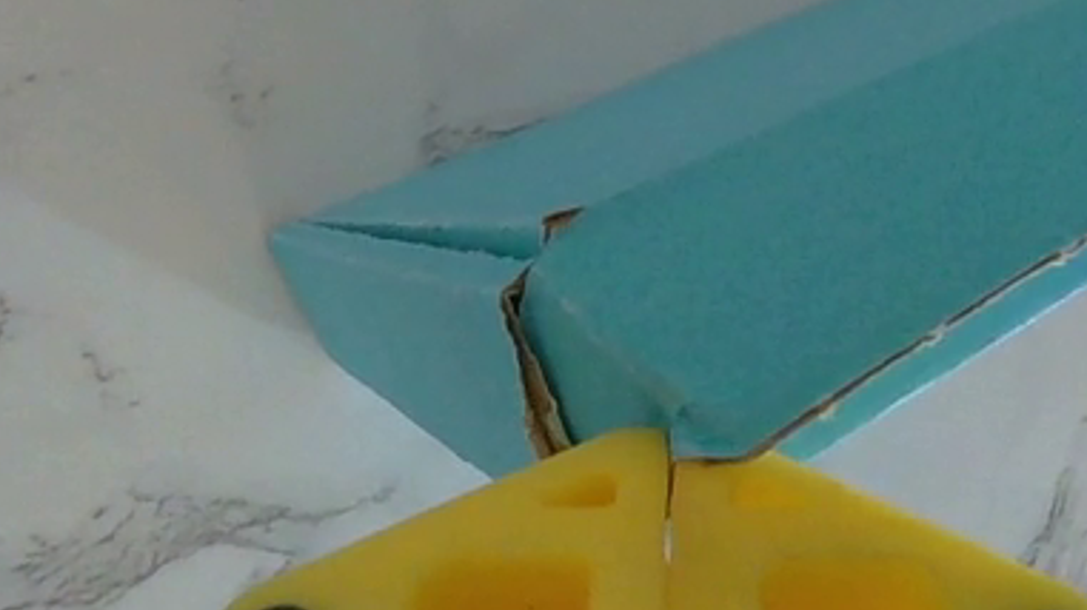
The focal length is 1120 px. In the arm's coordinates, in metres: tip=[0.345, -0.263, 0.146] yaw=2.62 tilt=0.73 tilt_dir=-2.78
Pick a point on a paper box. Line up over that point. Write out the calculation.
Paper box: at (760, 240)
Spot straight below the gripper: (490, 405)
Gap right in the picture ≈ 0.019 m
Gap up in the picture ≈ 0.021 m
Picture right, in the arm's axes = (cos(yaw), sin(yaw)) = (cos(2.62), sin(2.62)) = (-0.867, 0.498)
Picture up, in the arm's axes = (-sin(yaw), cos(yaw)) = (-0.498, -0.867)
Move = gap right × picture right + gap up × picture up = 0.019 × (-0.867, 0.498) + 0.021 × (-0.498, -0.867) = (-0.027, -0.009) m
Goal = tip + move = (0.345, -0.263) + (-0.027, -0.009) = (0.318, -0.272) m
Distance to move = √((-0.027)² + (-0.009)²) = 0.028 m
Lined up to begin with (within 0.02 m)? 0.028 ≥ 0.02, so no
